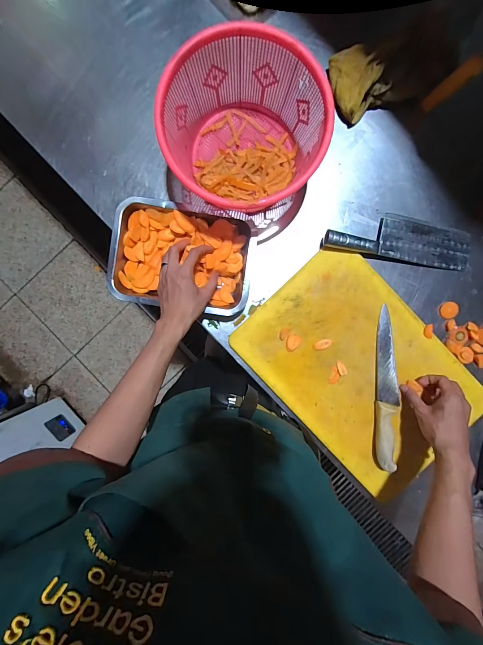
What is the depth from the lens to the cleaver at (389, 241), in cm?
53.5
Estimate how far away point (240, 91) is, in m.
0.411
